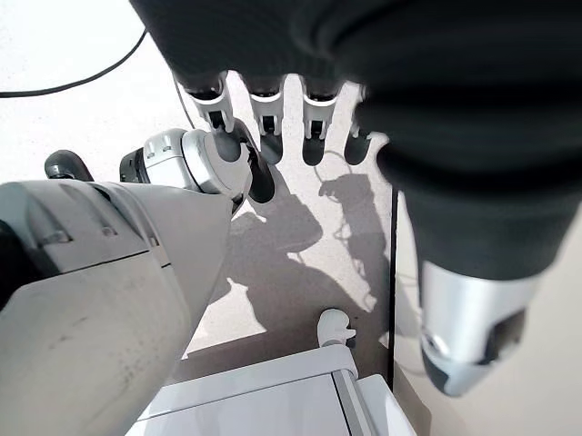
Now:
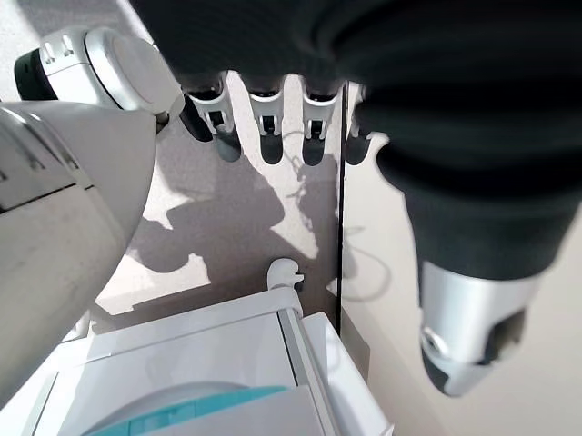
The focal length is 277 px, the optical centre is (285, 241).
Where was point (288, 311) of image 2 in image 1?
[343, 372]
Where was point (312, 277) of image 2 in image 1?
[363, 329]
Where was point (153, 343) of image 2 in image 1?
[209, 400]
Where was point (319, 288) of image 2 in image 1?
[371, 341]
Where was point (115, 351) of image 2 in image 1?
[175, 408]
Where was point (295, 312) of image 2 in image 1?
[350, 374]
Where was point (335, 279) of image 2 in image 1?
[386, 332]
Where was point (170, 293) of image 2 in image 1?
[222, 344]
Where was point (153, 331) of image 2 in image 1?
[208, 386]
